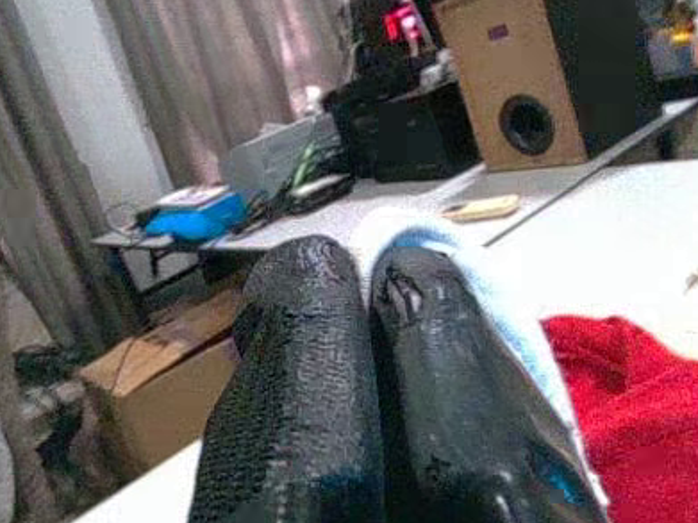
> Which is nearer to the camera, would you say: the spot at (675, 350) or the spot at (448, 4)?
Of the two, the spot at (675, 350) and the spot at (448, 4), the one nearest the camera is the spot at (675, 350).
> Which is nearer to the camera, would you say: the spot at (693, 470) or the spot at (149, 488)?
Of the two, the spot at (693, 470) and the spot at (149, 488), the one nearest the camera is the spot at (693, 470).
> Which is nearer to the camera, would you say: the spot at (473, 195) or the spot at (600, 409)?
Of the two, the spot at (473, 195) and the spot at (600, 409), the one nearest the camera is the spot at (600, 409).
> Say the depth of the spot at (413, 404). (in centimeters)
The distance from the camera to the spot at (413, 404) is 6.7 cm.
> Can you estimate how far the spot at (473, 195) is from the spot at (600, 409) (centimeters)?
Taking depth into account, the spot at (600, 409) and the spot at (473, 195) are 84.1 cm apart.
